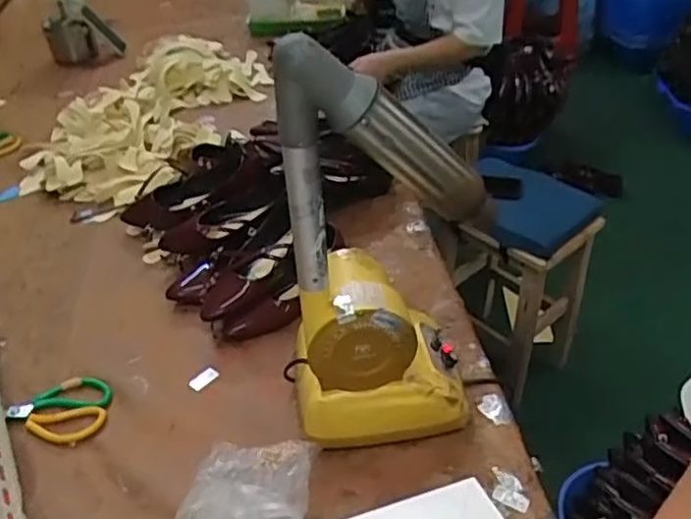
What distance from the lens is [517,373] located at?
1679mm

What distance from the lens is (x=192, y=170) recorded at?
1.30m

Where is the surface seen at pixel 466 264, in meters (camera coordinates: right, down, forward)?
(0.325, 0.014, 1.750)

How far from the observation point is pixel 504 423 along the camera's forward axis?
2.788ft

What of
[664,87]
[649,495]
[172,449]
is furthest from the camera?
[664,87]

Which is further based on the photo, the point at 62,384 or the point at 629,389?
the point at 629,389

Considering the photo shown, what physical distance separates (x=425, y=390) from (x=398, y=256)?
0.35 m

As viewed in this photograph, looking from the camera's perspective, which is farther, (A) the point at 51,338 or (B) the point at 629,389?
(B) the point at 629,389

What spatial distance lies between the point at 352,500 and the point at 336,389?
12.8cm

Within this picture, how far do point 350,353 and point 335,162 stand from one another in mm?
518

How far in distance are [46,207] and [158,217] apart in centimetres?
29.7

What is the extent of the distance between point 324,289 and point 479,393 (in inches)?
11.53

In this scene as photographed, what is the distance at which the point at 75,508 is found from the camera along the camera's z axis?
2.578ft

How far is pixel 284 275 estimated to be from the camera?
1.04 metres

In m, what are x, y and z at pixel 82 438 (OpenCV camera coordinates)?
(-0.349, 0.238, 0.868)

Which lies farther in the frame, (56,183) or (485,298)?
(485,298)

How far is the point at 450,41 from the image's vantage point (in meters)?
1.76

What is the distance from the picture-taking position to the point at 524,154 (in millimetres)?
2500

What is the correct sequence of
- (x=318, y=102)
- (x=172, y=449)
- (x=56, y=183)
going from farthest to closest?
(x=56, y=183), (x=172, y=449), (x=318, y=102)

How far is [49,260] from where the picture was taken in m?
1.16

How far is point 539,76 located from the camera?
87.81 inches

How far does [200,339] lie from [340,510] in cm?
36.8

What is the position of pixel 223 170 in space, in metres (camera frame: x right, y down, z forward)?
(-0.242, -0.176, 1.296)
